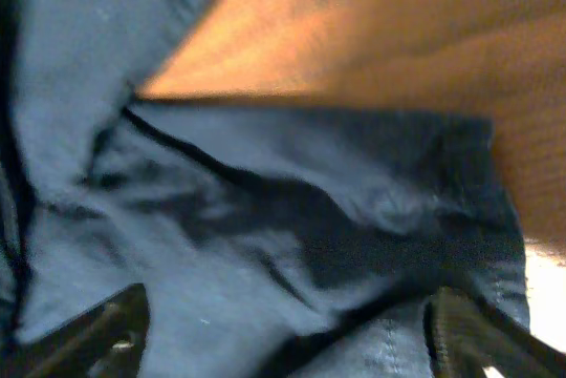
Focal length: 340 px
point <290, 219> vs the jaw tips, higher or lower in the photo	Higher.
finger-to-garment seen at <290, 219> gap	5.9 cm.
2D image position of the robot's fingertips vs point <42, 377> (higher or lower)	Higher.
